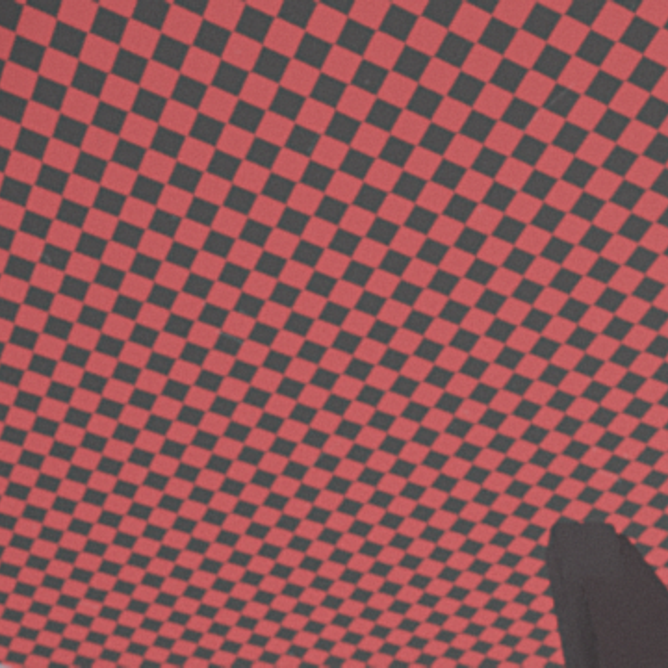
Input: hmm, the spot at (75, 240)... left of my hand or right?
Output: left
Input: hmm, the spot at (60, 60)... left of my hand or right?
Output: left
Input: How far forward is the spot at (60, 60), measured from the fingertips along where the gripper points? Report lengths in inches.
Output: roughly 9.0 inches
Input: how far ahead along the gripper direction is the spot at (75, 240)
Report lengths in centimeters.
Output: roughly 22.9 centimeters
